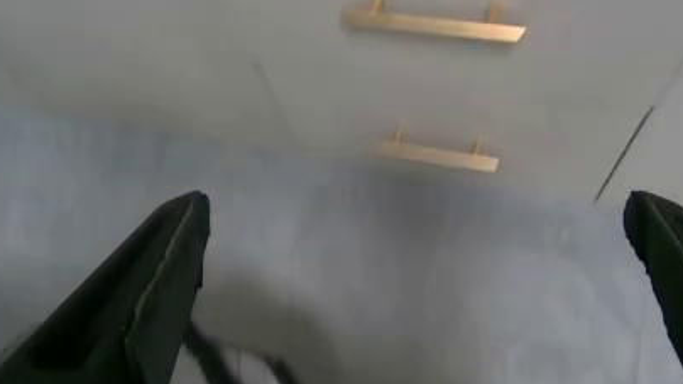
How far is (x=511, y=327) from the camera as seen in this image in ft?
2.324

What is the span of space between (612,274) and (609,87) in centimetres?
31.7

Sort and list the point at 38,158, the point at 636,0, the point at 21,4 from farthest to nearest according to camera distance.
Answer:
the point at 38,158 → the point at 21,4 → the point at 636,0

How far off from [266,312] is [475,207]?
0.328 metres

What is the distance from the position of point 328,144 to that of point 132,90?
28.5 cm

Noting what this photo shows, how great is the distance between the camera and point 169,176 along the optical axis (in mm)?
881

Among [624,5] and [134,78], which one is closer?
[624,5]

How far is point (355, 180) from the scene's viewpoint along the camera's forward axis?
821 millimetres

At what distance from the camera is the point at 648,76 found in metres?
0.472

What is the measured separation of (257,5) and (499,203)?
0.431m

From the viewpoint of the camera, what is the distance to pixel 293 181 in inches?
32.77

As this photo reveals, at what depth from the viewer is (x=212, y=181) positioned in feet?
2.832

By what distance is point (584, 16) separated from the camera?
1.405ft

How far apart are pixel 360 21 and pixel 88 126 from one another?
0.626 m

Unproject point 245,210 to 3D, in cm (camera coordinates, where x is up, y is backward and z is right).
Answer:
(-2.9, -83.3, -13.9)

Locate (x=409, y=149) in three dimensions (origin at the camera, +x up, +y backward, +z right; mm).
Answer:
(52, -691, 86)

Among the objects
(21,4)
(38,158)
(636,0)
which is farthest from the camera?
(38,158)

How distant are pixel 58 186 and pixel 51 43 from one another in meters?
0.267

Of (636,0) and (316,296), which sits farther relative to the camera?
(316,296)

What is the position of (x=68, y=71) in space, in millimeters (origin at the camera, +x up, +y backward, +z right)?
(167, -815, -381)

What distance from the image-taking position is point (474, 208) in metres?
0.777

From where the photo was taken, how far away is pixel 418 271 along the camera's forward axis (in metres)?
0.756
